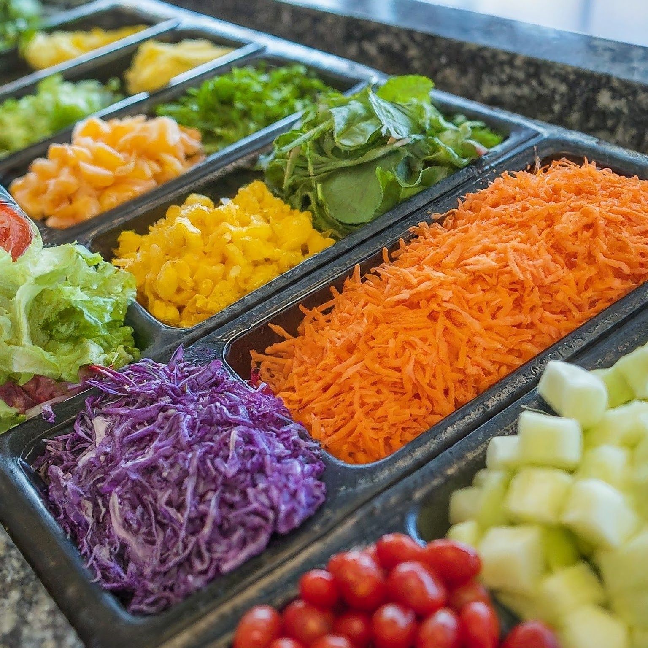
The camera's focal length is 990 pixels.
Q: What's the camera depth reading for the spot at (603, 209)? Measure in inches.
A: 21.3
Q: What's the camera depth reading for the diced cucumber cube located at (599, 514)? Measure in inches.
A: 15.8
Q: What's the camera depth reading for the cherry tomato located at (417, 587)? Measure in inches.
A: 15.6
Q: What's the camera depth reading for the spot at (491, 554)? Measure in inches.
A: 16.2
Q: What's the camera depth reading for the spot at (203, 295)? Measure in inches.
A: 22.8
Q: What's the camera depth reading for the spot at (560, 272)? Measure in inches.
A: 20.6
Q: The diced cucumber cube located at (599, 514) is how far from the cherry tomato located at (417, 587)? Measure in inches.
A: 3.1
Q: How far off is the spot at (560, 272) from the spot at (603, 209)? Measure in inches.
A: 1.9
